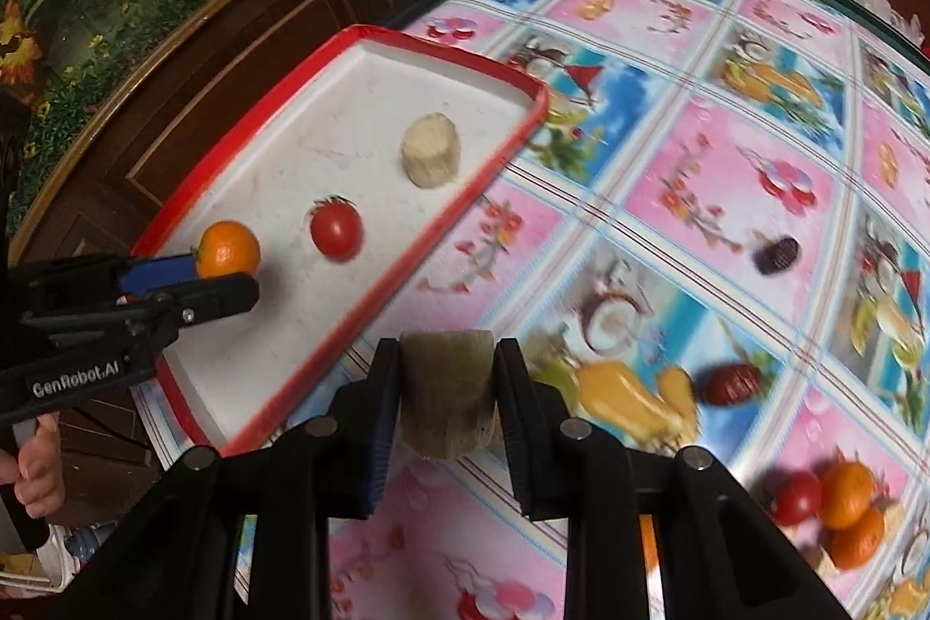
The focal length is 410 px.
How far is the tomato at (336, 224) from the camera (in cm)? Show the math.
True size: about 3.7 cm
Endpoints: (336, 196), (336, 261)
Apparent size = 261 - 196 = 65 px
Depth = focal length * true size / apparent size = 410 * 3.7 / 65 = 23.3 cm
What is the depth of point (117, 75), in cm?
61.0
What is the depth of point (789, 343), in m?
0.15
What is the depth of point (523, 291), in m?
0.20
